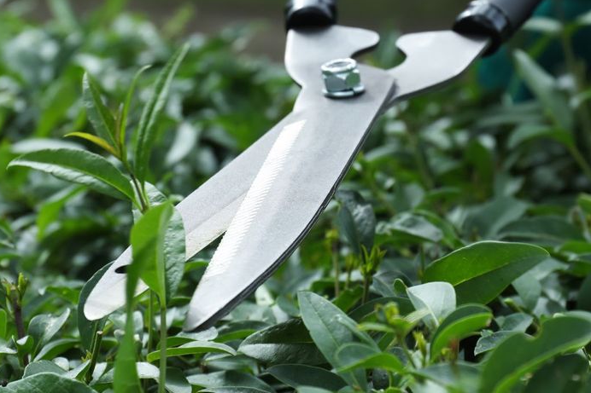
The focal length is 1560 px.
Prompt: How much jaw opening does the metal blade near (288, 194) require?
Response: About 3.7 cm.

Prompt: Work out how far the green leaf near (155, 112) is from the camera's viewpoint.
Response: About 79.5 cm.

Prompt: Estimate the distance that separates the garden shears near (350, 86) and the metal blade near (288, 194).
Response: About 11.5 cm.

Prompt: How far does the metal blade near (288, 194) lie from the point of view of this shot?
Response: About 79.8 cm.

